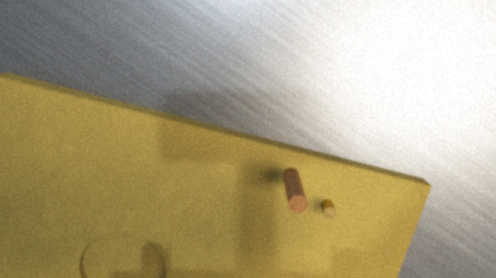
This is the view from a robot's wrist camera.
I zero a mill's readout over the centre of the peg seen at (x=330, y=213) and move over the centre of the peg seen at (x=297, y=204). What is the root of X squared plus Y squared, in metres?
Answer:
0.02 meters
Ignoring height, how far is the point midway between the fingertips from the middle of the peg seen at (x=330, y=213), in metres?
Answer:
0.03 meters
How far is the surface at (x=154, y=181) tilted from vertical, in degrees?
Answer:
90°
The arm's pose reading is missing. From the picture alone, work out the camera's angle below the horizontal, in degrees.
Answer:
73°
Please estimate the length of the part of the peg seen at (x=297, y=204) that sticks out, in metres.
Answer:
0.03 meters
